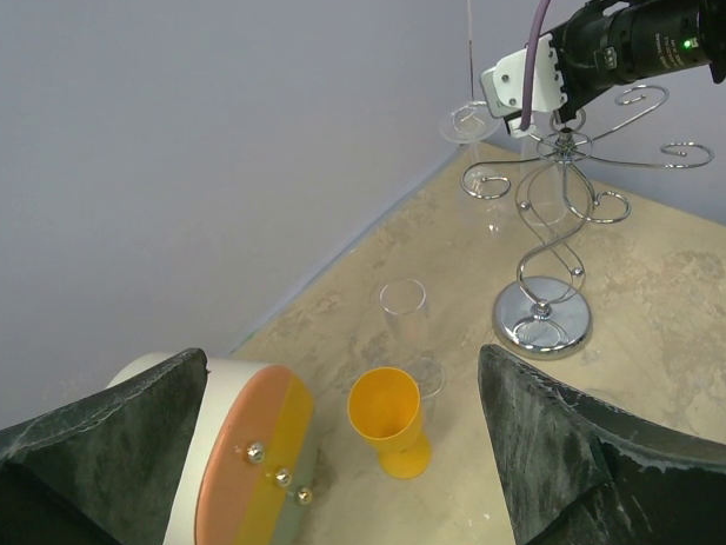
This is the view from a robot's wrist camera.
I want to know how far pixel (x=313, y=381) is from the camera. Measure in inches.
The camera depth at pixel (x=313, y=381) is 28.8 inches.
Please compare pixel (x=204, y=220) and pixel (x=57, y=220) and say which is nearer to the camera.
Of pixel (x=204, y=220) and pixel (x=57, y=220), the one in front from the camera's view is pixel (x=57, y=220).
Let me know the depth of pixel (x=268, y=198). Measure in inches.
The distance between the lens and pixel (x=268, y=198) is 29.2 inches.
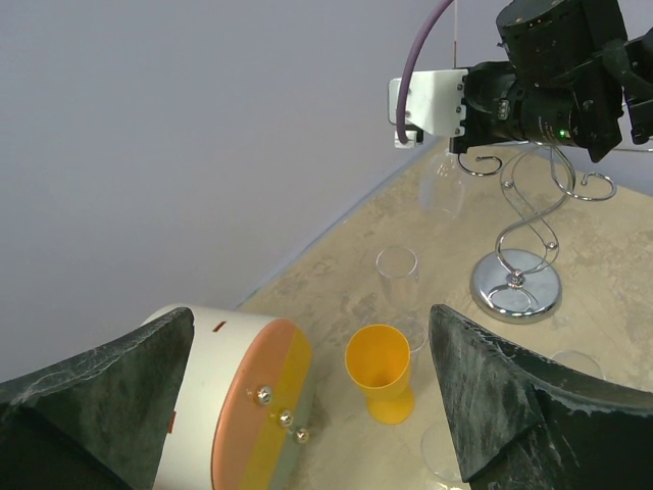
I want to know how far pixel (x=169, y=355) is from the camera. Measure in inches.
The camera depth at pixel (x=169, y=355) is 5.0 inches.
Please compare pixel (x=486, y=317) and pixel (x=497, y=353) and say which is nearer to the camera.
Of pixel (x=486, y=317) and pixel (x=497, y=353), the one in front from the camera's view is pixel (x=497, y=353).
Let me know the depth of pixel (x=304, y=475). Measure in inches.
The distance between the lens and pixel (x=304, y=475) is 22.7 inches.
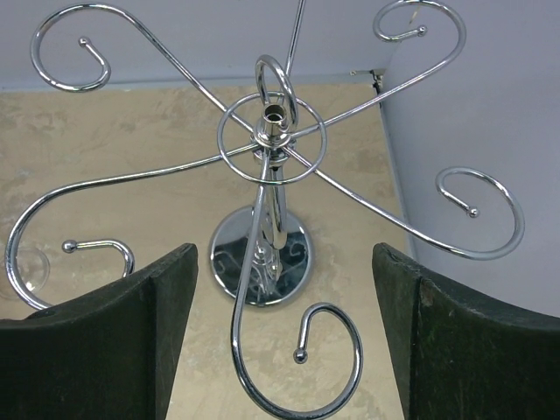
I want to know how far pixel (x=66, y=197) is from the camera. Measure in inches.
The camera depth at pixel (x=66, y=197) is 19.1 inches.
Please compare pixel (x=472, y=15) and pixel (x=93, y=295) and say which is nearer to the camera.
Of pixel (x=472, y=15) and pixel (x=93, y=295), the one in front from the camera's view is pixel (x=93, y=295).
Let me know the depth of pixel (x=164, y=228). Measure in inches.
The distance between the lens and pixel (x=164, y=228) is 19.0 inches.
